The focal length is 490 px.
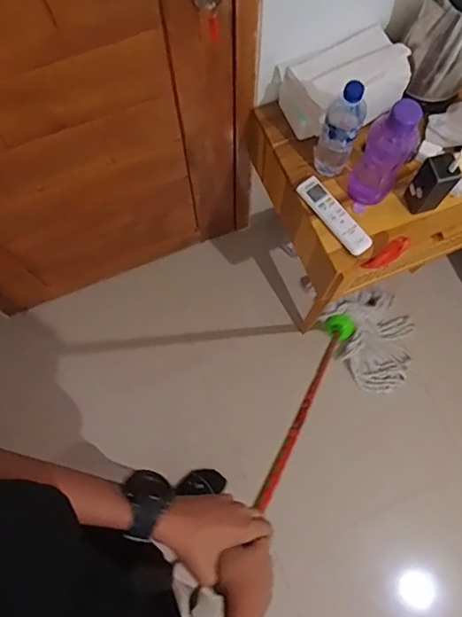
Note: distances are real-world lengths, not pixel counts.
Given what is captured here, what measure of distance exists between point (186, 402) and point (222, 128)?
848 millimetres

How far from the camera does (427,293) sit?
4.956 ft

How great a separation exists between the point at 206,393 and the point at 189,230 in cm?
50.8

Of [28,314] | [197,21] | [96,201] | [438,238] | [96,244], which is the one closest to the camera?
[197,21]

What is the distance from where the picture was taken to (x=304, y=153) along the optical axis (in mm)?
1027

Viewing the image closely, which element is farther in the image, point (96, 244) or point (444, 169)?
point (96, 244)

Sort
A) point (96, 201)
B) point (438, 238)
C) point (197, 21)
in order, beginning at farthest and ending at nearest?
1. point (96, 201)
2. point (438, 238)
3. point (197, 21)

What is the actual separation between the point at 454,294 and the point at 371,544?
50.58 inches

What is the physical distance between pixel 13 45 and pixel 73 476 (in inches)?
24.08

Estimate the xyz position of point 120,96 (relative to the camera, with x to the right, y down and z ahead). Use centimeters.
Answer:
(-19.9, -38.3, 89.2)

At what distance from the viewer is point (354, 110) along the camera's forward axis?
84.3 cm

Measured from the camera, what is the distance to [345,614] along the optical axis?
7.180ft

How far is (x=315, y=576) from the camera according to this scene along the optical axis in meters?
2.239

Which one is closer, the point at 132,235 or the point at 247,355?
the point at 132,235

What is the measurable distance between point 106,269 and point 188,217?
29.1cm

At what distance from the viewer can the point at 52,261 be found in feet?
4.274

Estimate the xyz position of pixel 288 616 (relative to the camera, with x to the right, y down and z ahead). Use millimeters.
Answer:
(261, 1408, 2260)

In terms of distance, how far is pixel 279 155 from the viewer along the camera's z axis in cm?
102.4

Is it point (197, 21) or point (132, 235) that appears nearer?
point (197, 21)

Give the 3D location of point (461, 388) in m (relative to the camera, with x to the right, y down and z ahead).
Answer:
(0.720, 0.250, 1.541)

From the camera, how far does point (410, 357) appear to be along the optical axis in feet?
4.981

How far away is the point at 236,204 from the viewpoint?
1.470 m

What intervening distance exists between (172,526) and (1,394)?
1115 mm
